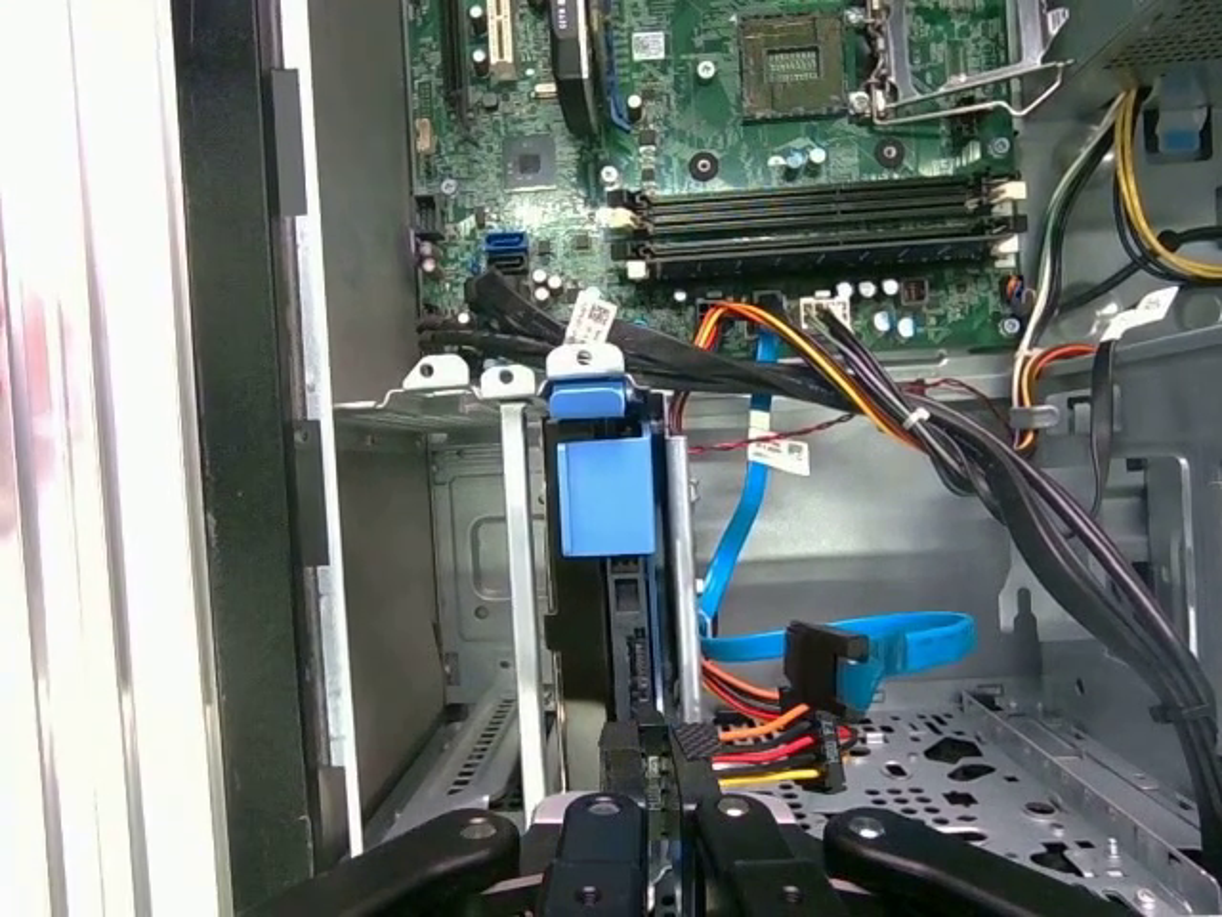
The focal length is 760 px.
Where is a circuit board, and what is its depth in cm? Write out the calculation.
Position in the image: (739, 96)
Endpoints: (413, 174), (1012, 174)
Span in the image = 1012 - 413 = 599 px
Real span ≈ 24.0 cm
Depth = focal length · real span / span in the image = 760 · 24.0 / 599 = 30.5 cm
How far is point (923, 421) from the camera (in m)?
0.249
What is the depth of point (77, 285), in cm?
34.2
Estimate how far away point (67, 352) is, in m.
0.343
